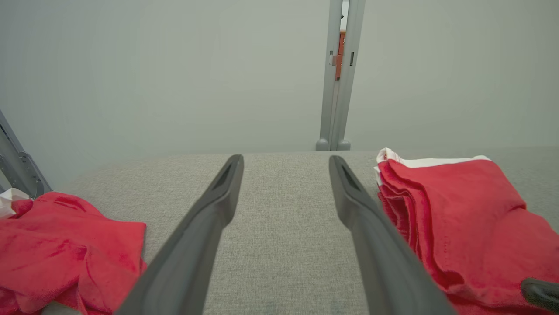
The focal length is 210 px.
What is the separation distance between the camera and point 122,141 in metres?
0.666

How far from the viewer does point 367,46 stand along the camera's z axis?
1.799 feet

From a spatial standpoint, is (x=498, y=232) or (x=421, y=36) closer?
(x=498, y=232)

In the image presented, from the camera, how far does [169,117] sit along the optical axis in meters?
0.636

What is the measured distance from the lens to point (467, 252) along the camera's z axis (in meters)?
0.146

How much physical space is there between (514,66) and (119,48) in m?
1.089

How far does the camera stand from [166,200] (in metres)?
0.264

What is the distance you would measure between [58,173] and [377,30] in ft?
3.662

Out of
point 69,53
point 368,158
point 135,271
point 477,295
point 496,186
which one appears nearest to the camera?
point 477,295

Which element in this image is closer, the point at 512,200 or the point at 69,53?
the point at 512,200

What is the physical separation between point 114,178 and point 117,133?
1.417 ft

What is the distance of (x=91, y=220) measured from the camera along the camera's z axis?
0.707 feet

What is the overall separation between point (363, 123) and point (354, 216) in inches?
24.80

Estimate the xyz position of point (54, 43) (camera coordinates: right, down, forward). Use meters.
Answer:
(-0.589, -0.279, 0.521)

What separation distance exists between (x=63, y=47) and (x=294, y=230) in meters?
0.748

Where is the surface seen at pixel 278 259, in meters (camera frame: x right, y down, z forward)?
(-0.001, 0.099, 0.190)

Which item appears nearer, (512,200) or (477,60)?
(512,200)

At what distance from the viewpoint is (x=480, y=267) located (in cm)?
14.6

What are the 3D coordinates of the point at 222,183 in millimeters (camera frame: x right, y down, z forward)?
(-24, 14, 88)

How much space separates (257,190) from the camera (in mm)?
273

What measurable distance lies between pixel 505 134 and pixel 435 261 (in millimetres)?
858

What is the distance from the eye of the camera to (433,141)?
686 mm

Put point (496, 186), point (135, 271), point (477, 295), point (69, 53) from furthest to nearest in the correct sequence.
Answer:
point (69, 53) > point (496, 186) > point (135, 271) > point (477, 295)
